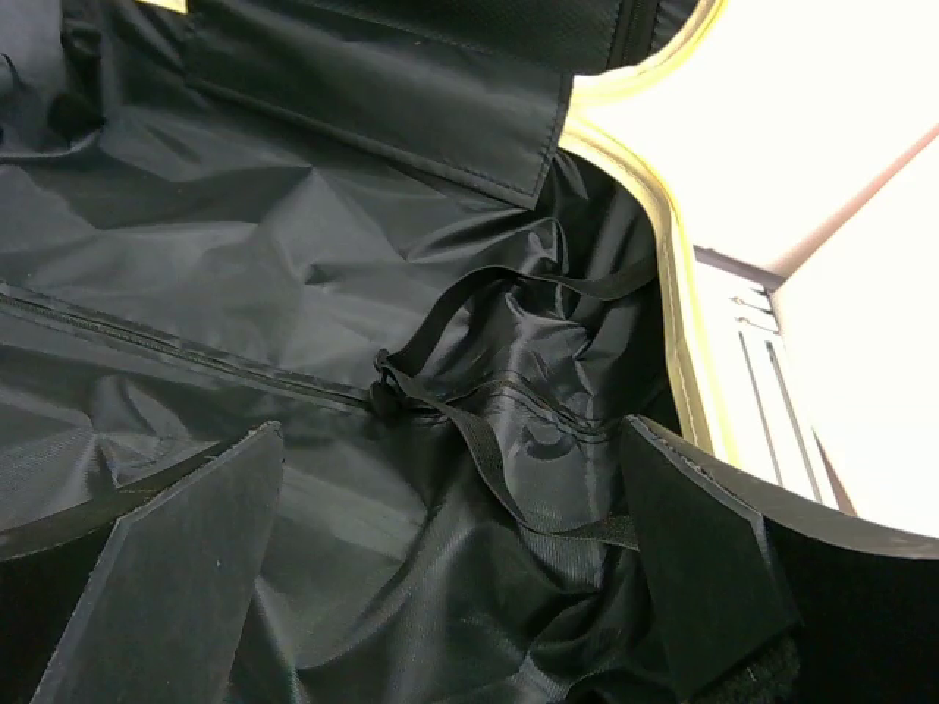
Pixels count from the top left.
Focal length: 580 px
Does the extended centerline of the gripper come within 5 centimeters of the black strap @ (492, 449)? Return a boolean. False
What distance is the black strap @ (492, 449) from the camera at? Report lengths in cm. 24.0 centimeters.
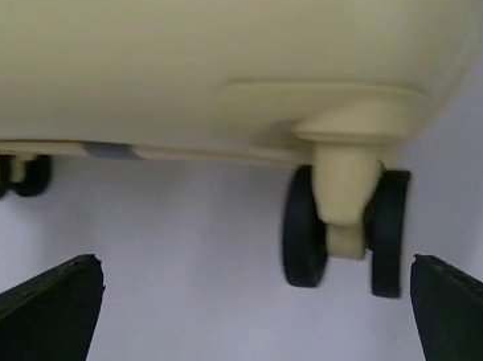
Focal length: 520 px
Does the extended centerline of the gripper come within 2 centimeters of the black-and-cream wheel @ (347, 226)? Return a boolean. False
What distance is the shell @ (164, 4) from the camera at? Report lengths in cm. 17.2 centimeters.
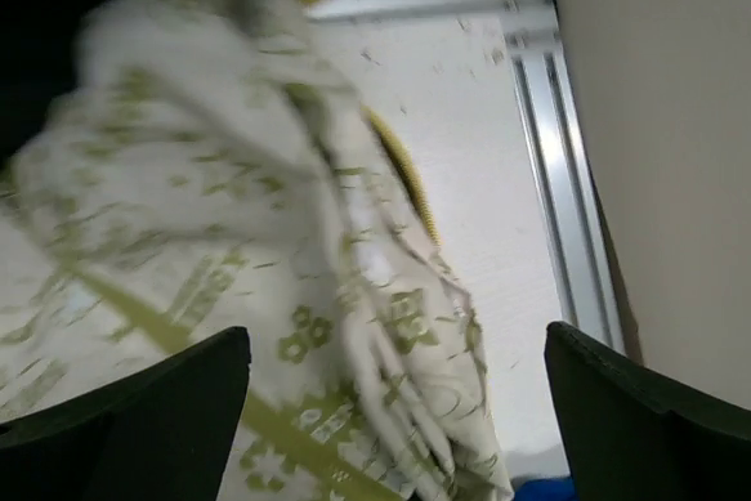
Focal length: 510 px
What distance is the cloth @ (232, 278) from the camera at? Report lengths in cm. 26.2 centimeters.
